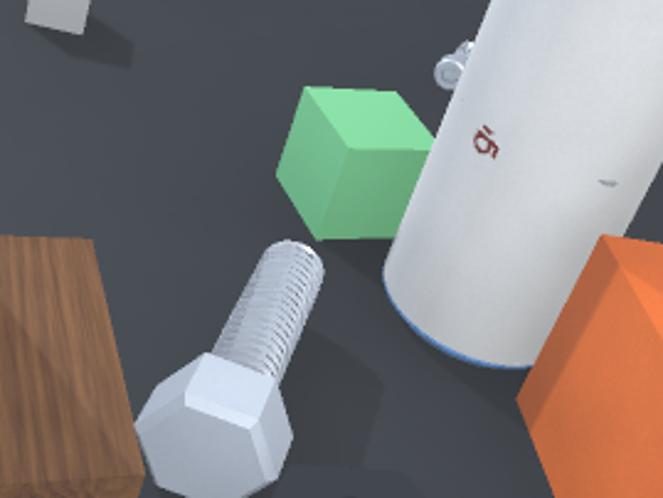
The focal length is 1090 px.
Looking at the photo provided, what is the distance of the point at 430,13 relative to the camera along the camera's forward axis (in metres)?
0.459

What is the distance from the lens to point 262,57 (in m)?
0.378

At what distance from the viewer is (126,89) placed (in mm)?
334

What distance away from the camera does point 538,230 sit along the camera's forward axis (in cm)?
24.7

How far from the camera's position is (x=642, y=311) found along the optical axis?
222 millimetres

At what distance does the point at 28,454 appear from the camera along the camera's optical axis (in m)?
0.150

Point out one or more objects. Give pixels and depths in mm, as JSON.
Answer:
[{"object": "can", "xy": [580, 72], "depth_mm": 225}, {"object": "bolt", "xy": [230, 405], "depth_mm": 205}]

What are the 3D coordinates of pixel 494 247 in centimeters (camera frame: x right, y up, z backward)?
(3.8, 0.0, -25.3)

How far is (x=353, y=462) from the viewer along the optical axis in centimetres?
23.8

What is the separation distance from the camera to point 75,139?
0.305m
